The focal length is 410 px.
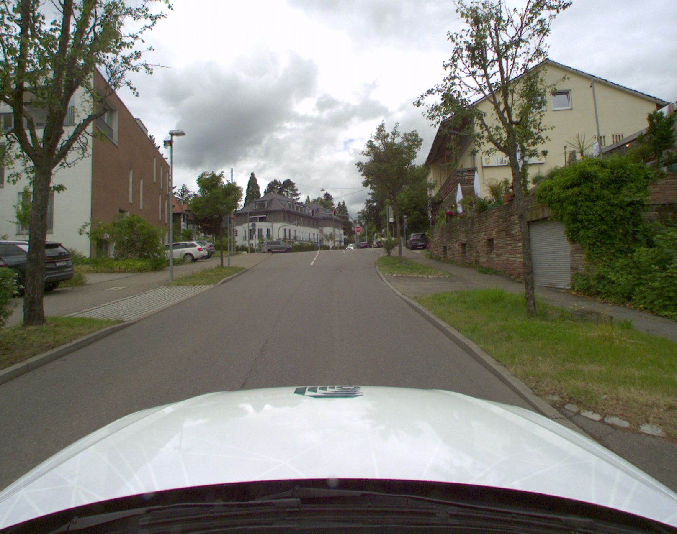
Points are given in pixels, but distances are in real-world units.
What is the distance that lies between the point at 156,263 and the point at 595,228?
1883cm

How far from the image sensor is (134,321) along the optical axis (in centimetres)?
785

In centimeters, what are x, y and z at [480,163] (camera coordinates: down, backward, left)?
(-607, -2387, -832)

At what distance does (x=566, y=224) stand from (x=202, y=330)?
354 inches

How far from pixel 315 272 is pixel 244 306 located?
330 inches

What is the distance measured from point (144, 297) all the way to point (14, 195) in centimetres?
1691

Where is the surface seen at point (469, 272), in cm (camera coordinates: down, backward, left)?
(15, -1567, -491)

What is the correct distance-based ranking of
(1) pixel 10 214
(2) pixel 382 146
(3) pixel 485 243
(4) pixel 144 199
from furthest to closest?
(4) pixel 144 199 > (1) pixel 10 214 > (2) pixel 382 146 > (3) pixel 485 243

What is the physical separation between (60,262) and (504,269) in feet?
47.8

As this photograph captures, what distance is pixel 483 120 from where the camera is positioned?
6554 mm

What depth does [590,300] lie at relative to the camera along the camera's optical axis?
8928 mm

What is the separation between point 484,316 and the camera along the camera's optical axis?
652 centimetres

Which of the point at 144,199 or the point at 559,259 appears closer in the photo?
the point at 559,259

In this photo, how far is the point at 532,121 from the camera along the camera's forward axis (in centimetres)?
595

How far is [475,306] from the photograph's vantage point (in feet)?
23.7

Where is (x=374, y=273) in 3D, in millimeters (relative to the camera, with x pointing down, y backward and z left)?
(211, -16472, -1424)

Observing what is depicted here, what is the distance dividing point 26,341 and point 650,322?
9624mm

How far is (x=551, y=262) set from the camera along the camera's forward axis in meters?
12.3

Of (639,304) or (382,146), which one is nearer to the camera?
(639,304)

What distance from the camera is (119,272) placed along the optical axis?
740 inches

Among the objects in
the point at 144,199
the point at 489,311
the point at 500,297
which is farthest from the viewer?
the point at 144,199

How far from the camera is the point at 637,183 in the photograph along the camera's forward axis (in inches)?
372

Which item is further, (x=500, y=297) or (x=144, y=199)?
(x=144, y=199)
